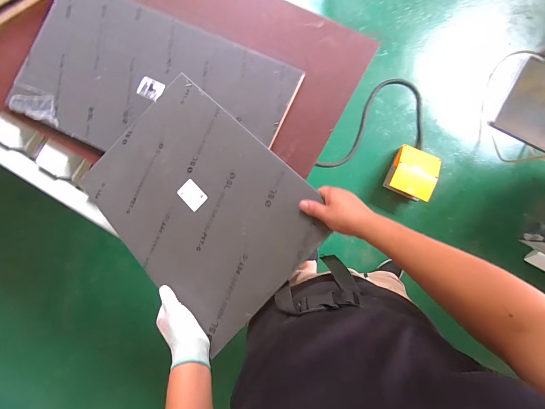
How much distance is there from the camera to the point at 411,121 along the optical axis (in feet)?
4.633

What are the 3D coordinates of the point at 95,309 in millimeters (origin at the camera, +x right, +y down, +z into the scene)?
(-979, 576, 1641)

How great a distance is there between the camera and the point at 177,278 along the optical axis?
1.896 ft

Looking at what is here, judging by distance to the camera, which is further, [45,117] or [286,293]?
[45,117]

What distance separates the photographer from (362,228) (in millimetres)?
481

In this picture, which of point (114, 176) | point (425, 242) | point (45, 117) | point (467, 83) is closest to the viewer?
point (425, 242)

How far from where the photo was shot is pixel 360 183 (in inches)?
55.04

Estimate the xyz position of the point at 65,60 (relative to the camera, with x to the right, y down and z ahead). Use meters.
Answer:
(-0.531, -0.370, 0.738)

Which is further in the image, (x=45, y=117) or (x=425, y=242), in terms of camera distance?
(x=45, y=117)

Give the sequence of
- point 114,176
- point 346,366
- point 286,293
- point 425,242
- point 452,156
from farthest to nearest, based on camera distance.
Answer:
point 452,156 → point 114,176 → point 286,293 → point 425,242 → point 346,366

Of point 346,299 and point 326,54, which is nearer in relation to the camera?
point 346,299

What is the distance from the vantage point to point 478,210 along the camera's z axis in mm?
1435

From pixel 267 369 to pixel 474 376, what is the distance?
0.658 feet

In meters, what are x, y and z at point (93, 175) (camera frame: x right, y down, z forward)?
(-0.410, -0.066, 0.668)

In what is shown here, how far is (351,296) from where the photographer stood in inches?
17.22

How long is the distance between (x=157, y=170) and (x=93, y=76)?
0.336m

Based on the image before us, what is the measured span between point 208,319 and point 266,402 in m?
0.296

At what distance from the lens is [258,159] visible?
58.9 cm

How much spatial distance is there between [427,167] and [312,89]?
34.26 inches

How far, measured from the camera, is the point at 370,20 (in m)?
1.451

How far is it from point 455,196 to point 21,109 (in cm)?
170.9

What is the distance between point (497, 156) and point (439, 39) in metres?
0.654

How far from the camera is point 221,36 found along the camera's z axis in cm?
71.4
